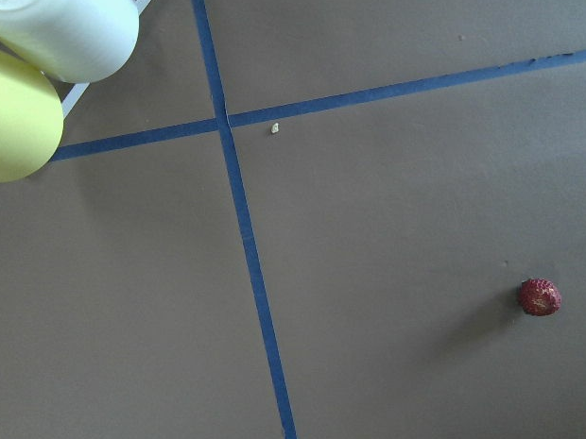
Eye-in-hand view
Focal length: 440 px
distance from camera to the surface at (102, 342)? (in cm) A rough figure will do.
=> 34 centimeters, roughly.
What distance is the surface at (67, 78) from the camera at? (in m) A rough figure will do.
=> 0.26 meters from the camera.
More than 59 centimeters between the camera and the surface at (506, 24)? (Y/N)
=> N
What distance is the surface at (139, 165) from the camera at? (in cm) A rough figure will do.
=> It's about 34 centimeters away.
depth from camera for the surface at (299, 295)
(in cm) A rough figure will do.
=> It's roughly 35 centimeters from the lens.
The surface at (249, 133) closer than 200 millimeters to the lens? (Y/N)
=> N
